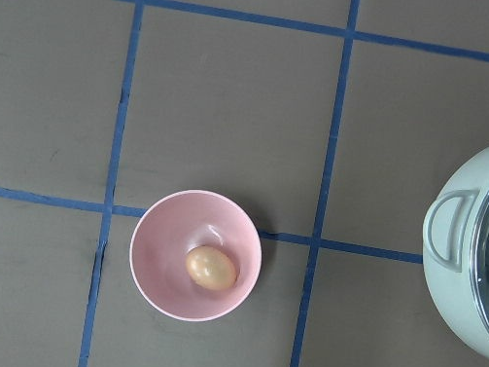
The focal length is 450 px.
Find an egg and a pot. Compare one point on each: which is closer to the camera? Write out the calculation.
Egg: at (213, 268), depth ≈ 47.8 cm
Pot: at (451, 281), depth ≈ 42.1 cm
Depths: 42.1 < 47.8
Closer: pot
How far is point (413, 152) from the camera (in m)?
0.511
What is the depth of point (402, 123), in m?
0.511
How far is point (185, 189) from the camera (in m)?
0.515
